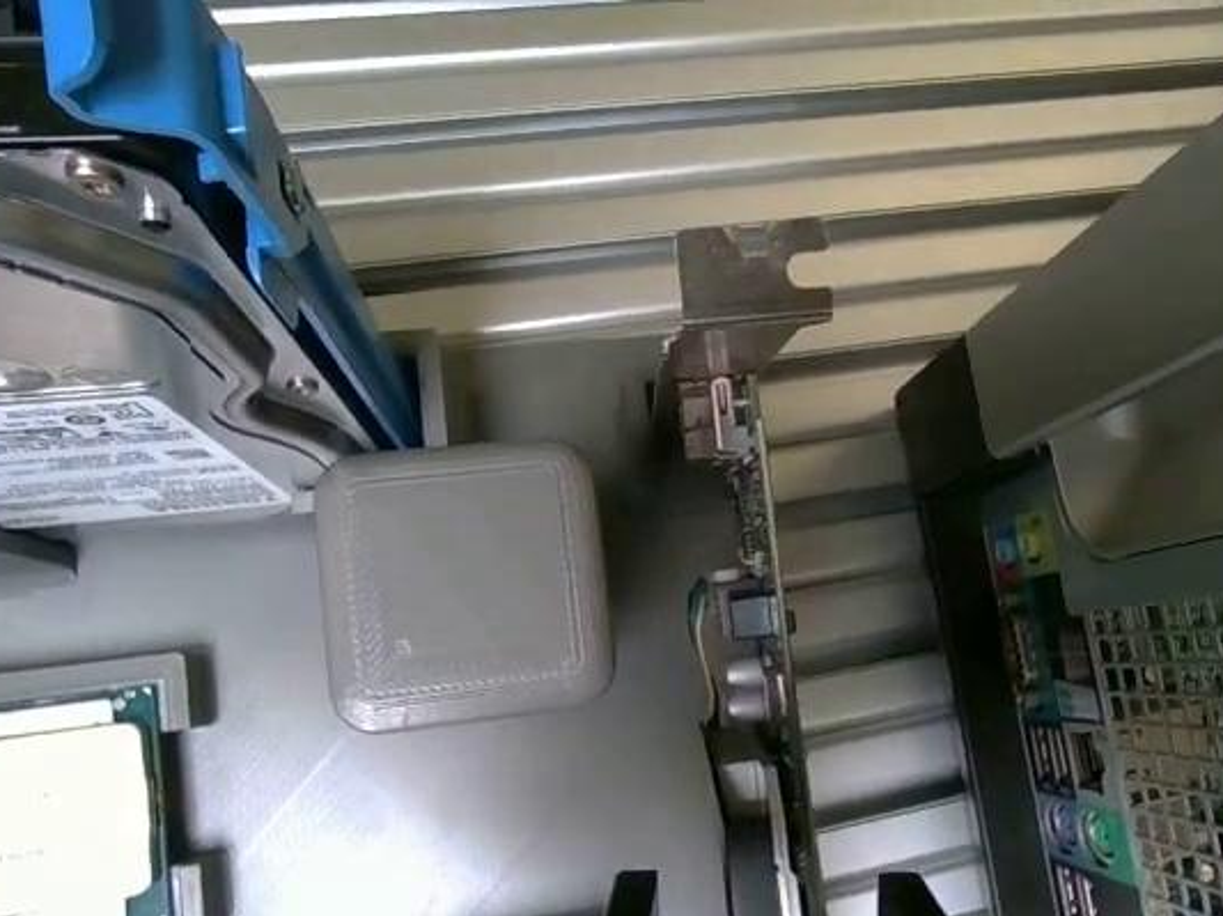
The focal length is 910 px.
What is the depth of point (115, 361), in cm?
11.5
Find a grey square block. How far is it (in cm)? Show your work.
Location: (462, 552)
Endpoints: (323, 598), (602, 570)
Size in the image = √((602 - 323)² + (598 - 570)²) = 280 px
Physical size ≈ 2.8 cm
Depth = focal length · physical size / size in the image = 910 · 2.8 / 280 = 9.1 cm
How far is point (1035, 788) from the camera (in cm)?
22.7
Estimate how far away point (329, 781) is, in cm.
21.5
